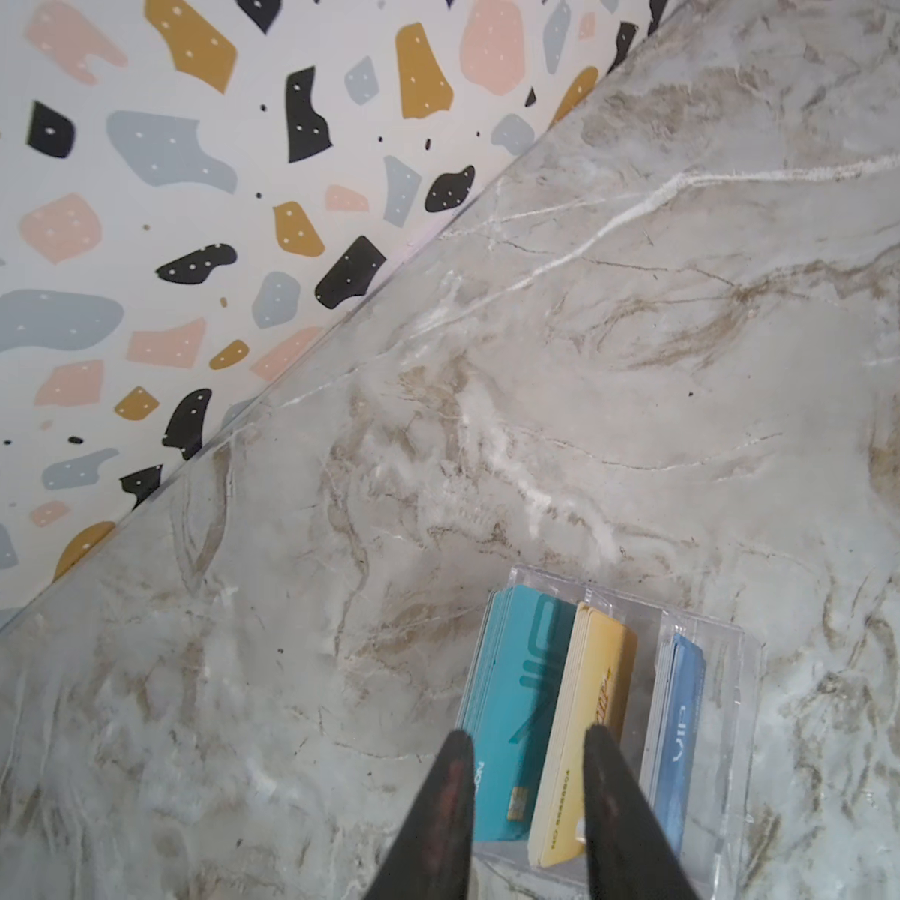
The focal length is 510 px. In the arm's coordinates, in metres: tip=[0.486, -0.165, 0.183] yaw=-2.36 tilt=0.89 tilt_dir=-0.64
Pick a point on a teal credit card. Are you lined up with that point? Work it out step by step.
Teal credit card: at (508, 710)
Going straight down, the gripper lands at: (574, 738)
Offset right in the image ~ -0.025 m
Offset up in the image ~ 0.008 m
Image right, in the arm's axes = (cos(yaw), sin(yaw)) = (cos(-2.36), sin(-2.36)) = (-0.710, -0.704)
Image up, in the arm's axes = (-sin(yaw), cos(yaw)) = (0.704, -0.710)
Move = offset right * image right + offset up * image up = -0.025 * (-0.710, -0.704) + 0.008 * (0.704, -0.710) = (0.023, 0.012) m
Goal = tip + move = (0.486, -0.165) + (0.023, 0.012) = (0.509, -0.153) m
Length of the move = sqrt(0.023**2 + 0.012**2) = 0.026 m
Lined up (within 0.02 m)? 0.026 >= 0.02, so no
